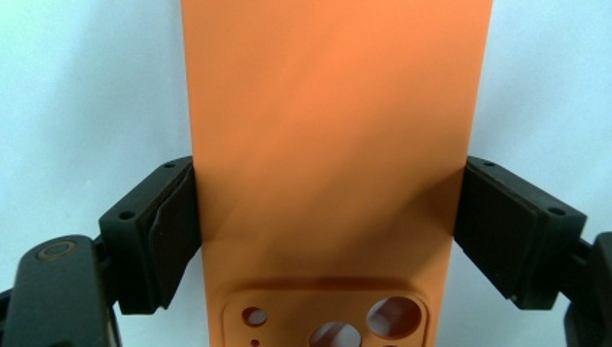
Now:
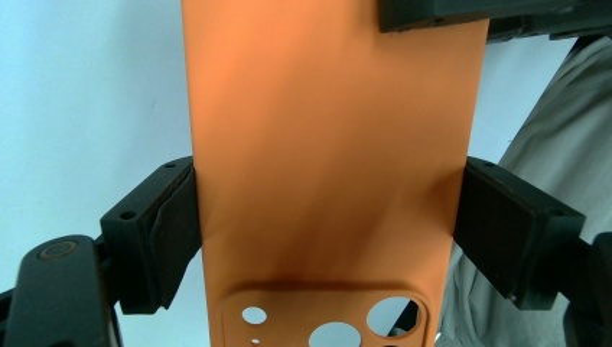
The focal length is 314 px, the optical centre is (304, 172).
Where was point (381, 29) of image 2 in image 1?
moved
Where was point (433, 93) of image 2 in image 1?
moved
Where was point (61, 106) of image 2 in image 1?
out of view
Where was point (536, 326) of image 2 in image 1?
out of view
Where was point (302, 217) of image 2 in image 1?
moved
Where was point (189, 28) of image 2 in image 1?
moved
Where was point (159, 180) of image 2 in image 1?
on the gripper
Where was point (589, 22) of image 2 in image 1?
moved
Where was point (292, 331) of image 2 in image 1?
moved
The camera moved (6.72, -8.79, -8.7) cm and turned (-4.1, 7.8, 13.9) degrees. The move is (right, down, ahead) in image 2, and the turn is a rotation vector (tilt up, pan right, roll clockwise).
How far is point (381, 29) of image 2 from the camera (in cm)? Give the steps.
Match in image 1: it moved, so can't triangulate
Depth ≈ 6.9 cm
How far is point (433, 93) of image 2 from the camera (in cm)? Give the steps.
Match in image 1: it moved, so can't triangulate
Depth ≈ 7.3 cm
